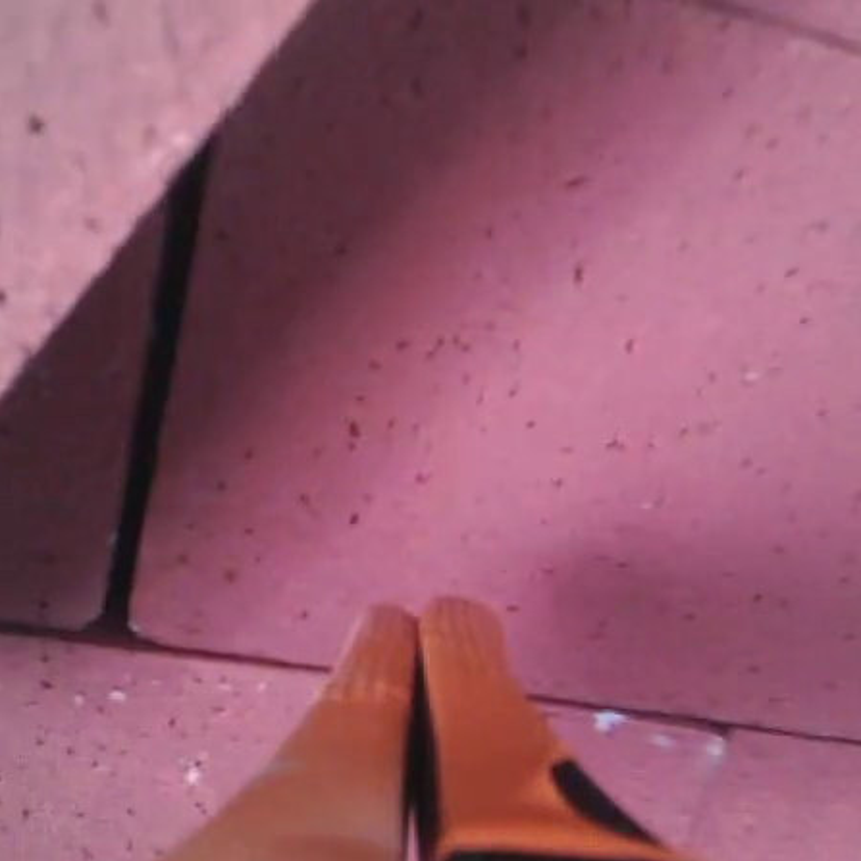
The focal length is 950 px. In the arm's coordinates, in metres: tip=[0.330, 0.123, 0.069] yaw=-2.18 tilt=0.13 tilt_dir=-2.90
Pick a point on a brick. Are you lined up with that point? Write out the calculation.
Brick: pixel (632, 332)
Where the gripper would land: (398, 518)
Offset right in the picture ~ 0.036 m
Offset up in the picture ~ 0.030 m
Picture right, in the arm's axes = (cos(yaw), sin(yaw)) = (cos(-2.18), sin(-2.18)) = (-0.572, -0.820)
Picture up, in the arm's axes = (-sin(yaw), cos(yaw)) = (0.820, -0.572)
Move = offset right * picture right + offset up * picture up = 0.036 * (-0.572, -0.820) + 0.030 * (0.820, -0.572) = (0.004, -0.047) m
New position = tip + move = (0.330, 0.123) + (0.004, -0.047) = (0.334, 0.076) m
Length of the move = sqrt(0.004**2 + (-0.047)**2) = 0.047 m
Lined up (within 0.02 m)? 0.047 >= 0.02, so no
